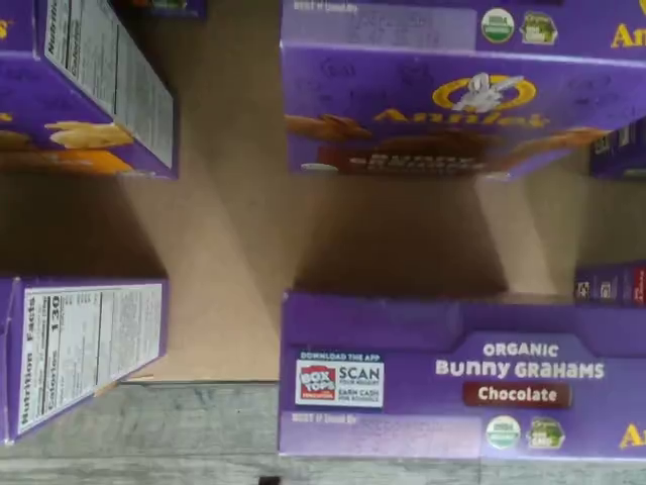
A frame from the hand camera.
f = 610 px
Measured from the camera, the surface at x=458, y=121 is 24.1 cm away.
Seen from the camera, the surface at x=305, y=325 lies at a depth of 17.2 cm.
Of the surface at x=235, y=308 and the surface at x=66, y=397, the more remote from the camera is the surface at x=235, y=308.
